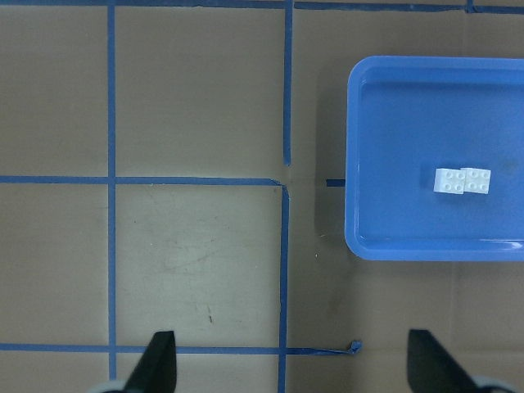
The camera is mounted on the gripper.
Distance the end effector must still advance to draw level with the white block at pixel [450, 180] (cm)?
About 35 cm.
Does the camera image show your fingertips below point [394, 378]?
No.
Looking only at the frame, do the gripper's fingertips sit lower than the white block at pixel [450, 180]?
Yes.
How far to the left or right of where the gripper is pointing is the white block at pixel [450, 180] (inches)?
Close to 9 in right.
